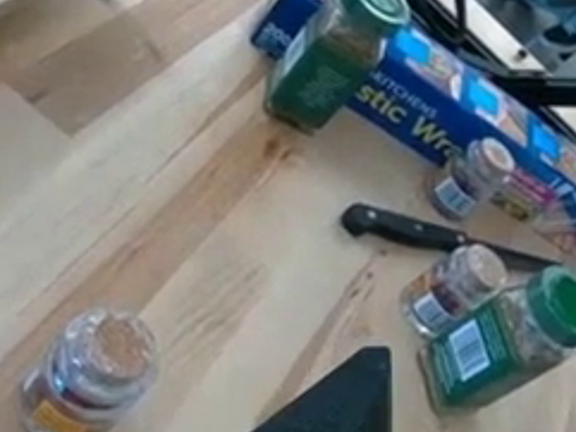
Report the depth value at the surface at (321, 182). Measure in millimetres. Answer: It's roughly 515 millimetres from the lens.
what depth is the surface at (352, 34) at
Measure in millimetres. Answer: I'd say 469 millimetres.
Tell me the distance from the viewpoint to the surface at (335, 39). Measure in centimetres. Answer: 47.3 centimetres.
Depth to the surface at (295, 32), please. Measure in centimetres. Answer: The depth is 54.4 centimetres.
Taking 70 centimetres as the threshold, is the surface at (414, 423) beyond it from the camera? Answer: No
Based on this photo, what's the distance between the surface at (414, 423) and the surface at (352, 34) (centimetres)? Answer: 23.4 centimetres
